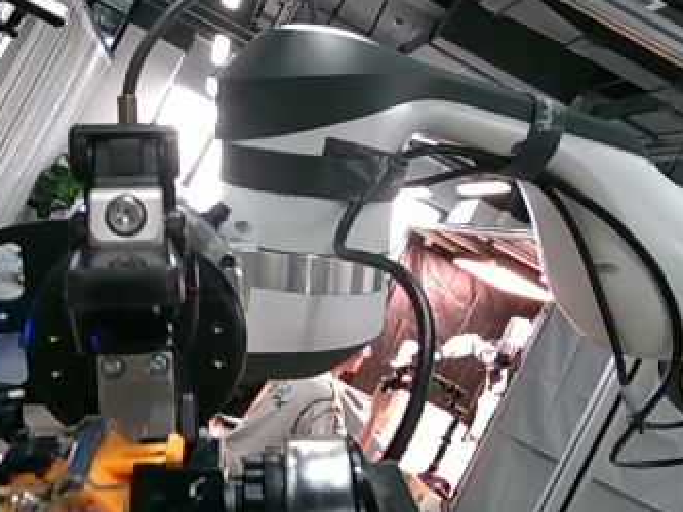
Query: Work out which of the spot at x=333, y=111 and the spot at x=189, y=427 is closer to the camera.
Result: the spot at x=189, y=427
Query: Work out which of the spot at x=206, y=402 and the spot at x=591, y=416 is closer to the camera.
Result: the spot at x=206, y=402
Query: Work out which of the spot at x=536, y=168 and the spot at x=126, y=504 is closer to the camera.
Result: the spot at x=126, y=504
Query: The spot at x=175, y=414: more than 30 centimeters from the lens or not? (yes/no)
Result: no
